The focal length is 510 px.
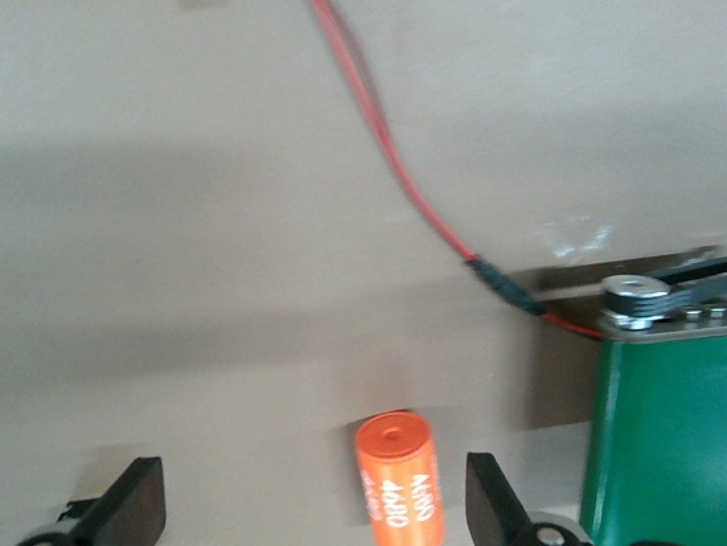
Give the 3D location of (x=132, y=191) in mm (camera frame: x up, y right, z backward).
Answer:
(42, -118, -259)

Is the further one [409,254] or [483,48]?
[409,254]

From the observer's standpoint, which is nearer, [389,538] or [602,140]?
[602,140]

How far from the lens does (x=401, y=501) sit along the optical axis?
0.298 metres

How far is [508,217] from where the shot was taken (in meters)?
0.298

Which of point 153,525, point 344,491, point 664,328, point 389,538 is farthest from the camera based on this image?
point 344,491

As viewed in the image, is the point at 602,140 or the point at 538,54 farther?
the point at 602,140

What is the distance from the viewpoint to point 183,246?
0.272 m

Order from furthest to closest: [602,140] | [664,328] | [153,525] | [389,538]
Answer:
[389,538], [602,140], [664,328], [153,525]

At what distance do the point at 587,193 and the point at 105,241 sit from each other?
0.271 m

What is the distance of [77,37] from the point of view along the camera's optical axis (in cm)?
23.3

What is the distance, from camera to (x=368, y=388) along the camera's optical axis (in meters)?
0.321

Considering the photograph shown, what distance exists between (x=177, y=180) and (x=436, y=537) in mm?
261

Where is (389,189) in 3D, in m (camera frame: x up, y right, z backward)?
(0.046, 0.014, -0.281)

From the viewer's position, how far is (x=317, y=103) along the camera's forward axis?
26.0 cm

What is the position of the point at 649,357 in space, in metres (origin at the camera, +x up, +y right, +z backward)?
(-0.043, 0.146, -0.263)

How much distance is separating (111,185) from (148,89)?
0.171 feet

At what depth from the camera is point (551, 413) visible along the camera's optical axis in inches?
13.78

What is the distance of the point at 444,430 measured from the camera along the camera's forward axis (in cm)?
34.2

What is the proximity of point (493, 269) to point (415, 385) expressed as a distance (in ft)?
0.290

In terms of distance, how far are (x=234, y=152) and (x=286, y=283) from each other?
0.077 m

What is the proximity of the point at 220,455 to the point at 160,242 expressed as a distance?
0.464ft

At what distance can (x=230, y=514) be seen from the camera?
0.336 meters
